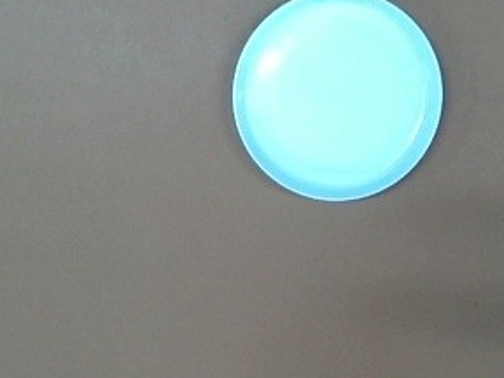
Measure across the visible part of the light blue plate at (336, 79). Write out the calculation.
Actual span ≈ 18.4 cm
Opposite edges: (233, 95), (441, 95)
Span in pixels = 441 - 233 = 208 px
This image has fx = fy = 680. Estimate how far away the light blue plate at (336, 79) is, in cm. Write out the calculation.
Distance = focal length * actual span / span in pixels = 680 * 18.4 / 208 = 60.2 cm
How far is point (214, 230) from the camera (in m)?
0.641
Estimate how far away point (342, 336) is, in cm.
65.3
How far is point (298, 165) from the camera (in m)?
0.620
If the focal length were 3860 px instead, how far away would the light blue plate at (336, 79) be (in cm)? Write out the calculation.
Distance = focal length * actual span / span in pixels = 3860 * 18.4 / 208 = 341.5 cm
